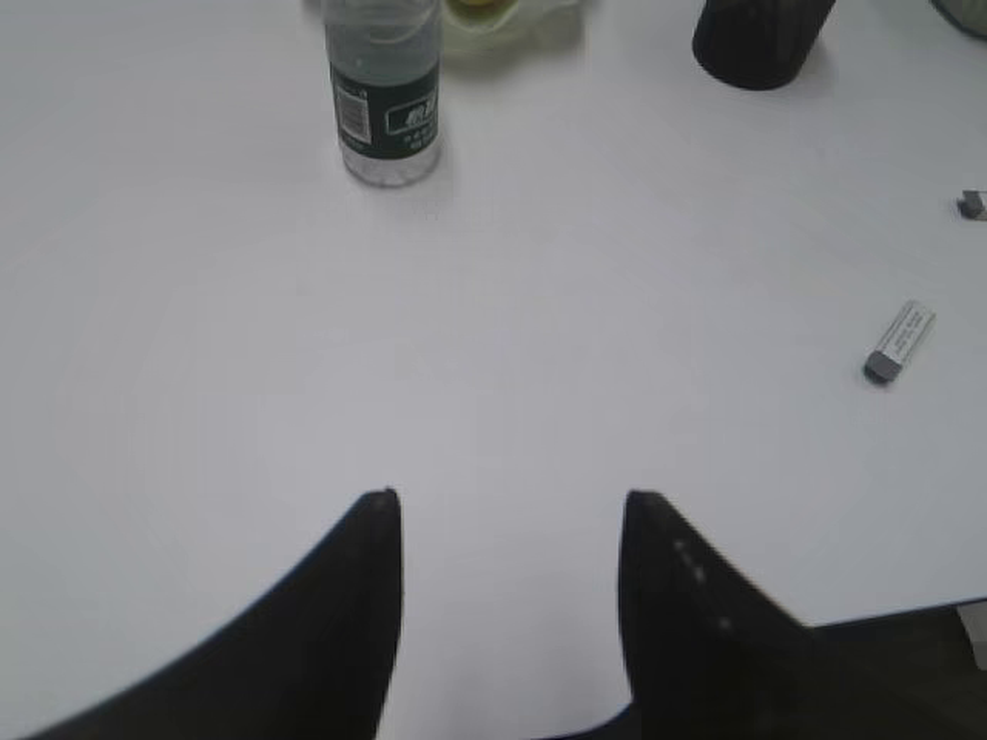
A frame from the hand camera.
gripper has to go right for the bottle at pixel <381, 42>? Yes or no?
No.
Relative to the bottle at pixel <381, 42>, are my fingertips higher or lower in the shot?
Lower.
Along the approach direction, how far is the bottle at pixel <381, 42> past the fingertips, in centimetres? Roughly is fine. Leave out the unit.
29
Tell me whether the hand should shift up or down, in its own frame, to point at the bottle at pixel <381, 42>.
up
